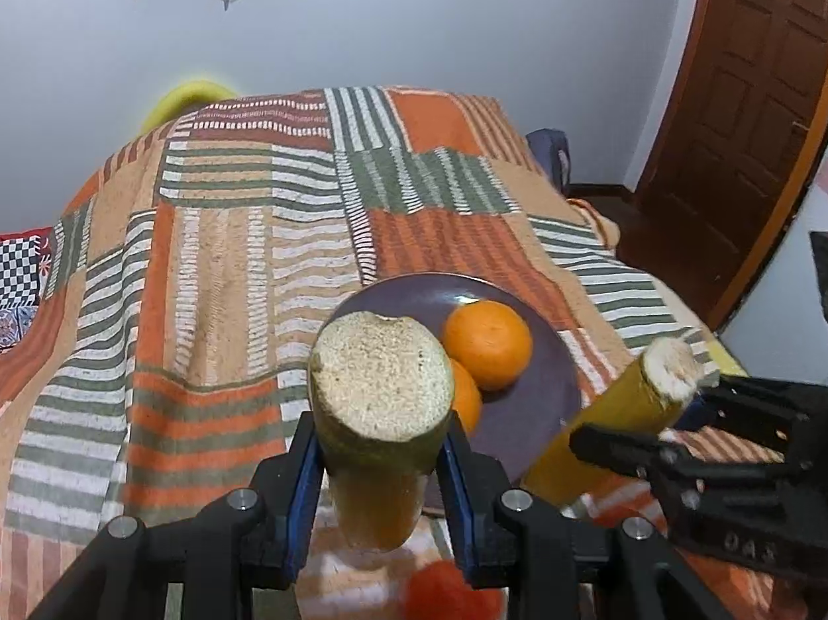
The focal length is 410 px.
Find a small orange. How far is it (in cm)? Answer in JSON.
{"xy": [485, 335], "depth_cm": 25.9}
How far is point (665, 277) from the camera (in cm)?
152.2
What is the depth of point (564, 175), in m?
1.357
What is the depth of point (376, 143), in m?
0.489
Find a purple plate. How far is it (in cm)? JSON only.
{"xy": [522, 416], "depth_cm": 26.9}
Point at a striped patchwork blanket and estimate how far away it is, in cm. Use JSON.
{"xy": [206, 255], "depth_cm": 33.6}
